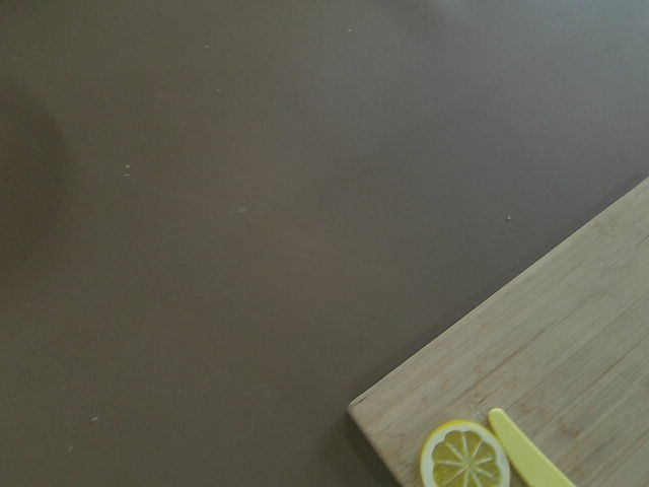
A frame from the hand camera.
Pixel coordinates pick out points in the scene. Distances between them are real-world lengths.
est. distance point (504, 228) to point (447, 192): 5 centimeters.
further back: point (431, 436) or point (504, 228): Point (504, 228).
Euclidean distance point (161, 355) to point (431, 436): 19 centimeters.
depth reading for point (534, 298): 35 centimeters.
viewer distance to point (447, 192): 38 centimeters.
